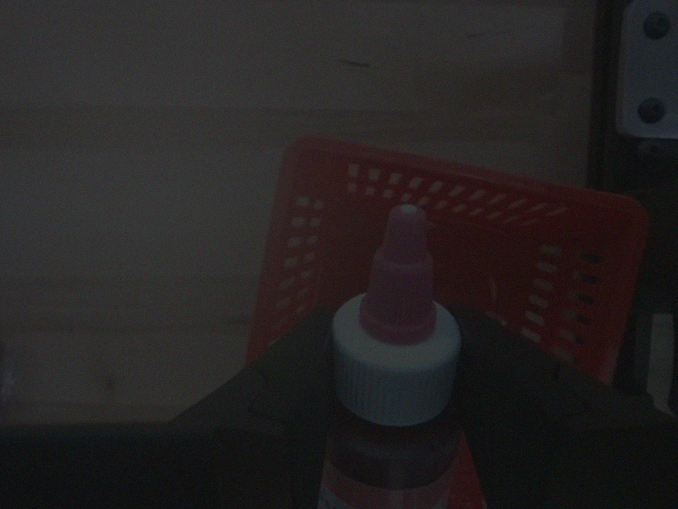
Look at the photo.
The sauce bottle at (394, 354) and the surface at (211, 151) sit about 14.4 cm from each other.
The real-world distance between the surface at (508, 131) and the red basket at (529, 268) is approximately 6.0 cm.
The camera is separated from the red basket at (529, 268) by 19.3 cm.
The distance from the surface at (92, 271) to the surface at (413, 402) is 17.2 cm.
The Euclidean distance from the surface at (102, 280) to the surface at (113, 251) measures 1.4 cm.
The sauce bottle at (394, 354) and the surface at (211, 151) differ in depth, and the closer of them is the sauce bottle at (394, 354).
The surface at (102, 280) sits 20.7 cm from the camera.
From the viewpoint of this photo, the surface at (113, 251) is 20.6 cm away.
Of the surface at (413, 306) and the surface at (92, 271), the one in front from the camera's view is the surface at (413, 306).
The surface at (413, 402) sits 8.9 cm from the camera.
